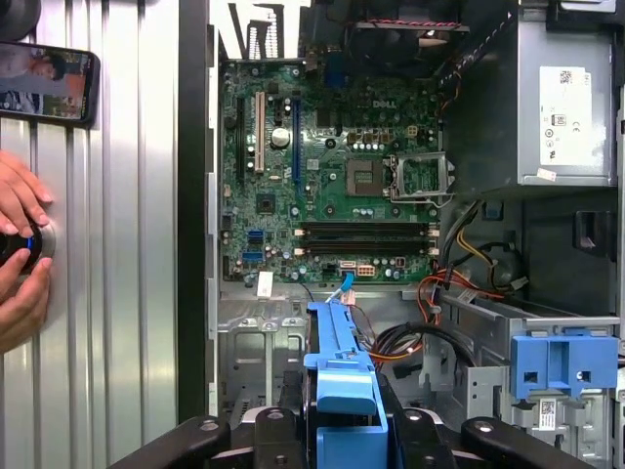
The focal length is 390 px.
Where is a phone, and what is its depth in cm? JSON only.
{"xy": [49, 83], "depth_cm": 42.2}
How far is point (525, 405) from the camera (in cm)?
29.9
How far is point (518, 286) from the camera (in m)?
0.444
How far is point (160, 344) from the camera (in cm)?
44.5
